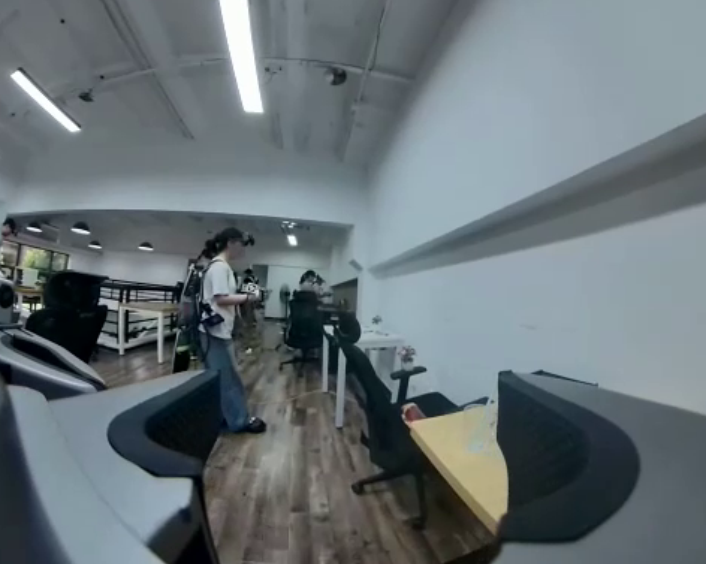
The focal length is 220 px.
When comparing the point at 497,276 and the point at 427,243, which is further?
the point at 427,243

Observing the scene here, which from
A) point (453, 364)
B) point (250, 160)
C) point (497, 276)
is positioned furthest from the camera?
point (250, 160)

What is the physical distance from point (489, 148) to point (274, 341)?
4.829 metres

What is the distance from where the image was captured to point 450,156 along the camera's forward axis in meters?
1.161

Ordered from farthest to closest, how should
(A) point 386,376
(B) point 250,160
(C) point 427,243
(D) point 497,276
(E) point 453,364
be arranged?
1. (B) point 250,160
2. (A) point 386,376
3. (C) point 427,243
4. (E) point 453,364
5. (D) point 497,276

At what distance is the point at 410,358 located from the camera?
138.2 centimetres

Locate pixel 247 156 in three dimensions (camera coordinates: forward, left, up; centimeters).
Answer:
(284.1, 155.1, 180.1)

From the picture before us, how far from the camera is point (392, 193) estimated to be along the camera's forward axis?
2145 mm

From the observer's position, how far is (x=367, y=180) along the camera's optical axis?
319.7 centimetres

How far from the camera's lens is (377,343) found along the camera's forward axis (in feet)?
6.111

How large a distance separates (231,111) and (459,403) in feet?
12.492

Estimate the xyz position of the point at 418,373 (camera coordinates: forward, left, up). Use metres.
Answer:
(1.378, -0.411, -0.588)

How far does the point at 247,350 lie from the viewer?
382.7cm

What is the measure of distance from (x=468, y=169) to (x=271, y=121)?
2721 millimetres

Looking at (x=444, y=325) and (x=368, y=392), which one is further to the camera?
(x=444, y=325)

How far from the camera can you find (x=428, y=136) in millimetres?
1408

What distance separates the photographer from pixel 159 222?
4.000m

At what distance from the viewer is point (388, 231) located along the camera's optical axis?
2272 mm

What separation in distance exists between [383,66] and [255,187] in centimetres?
220.8

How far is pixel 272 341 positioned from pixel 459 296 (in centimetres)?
423.6

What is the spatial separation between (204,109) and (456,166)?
3.148 metres

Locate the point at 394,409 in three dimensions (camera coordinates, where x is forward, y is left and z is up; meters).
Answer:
(0.858, -0.163, -0.519)

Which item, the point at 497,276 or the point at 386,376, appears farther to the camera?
the point at 386,376
